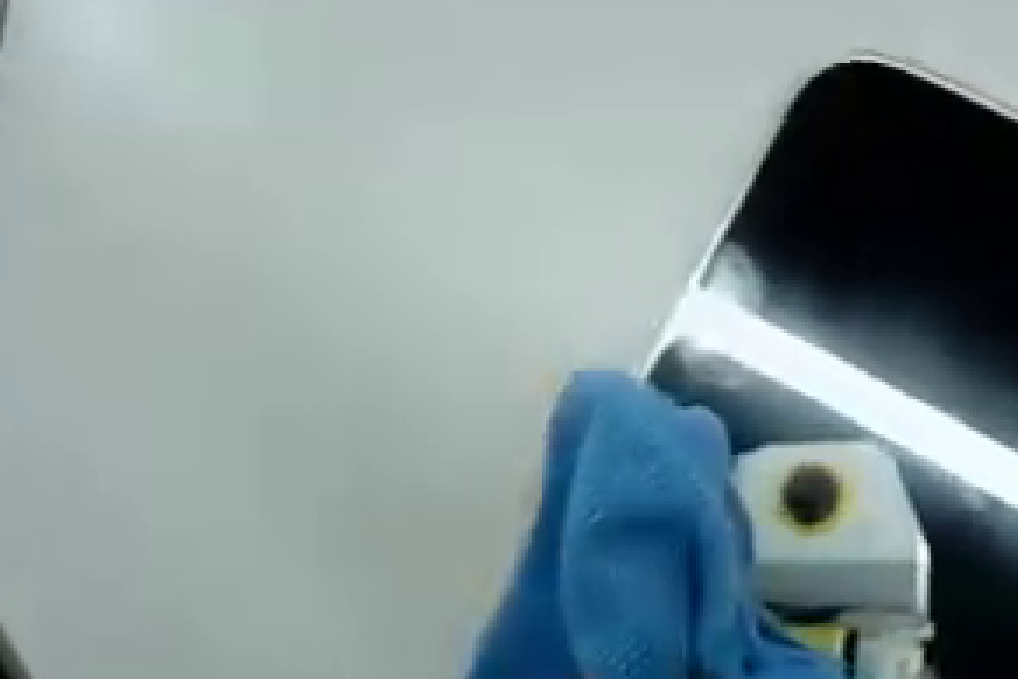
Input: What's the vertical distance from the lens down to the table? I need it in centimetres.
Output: 14
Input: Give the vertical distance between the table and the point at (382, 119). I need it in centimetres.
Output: 0
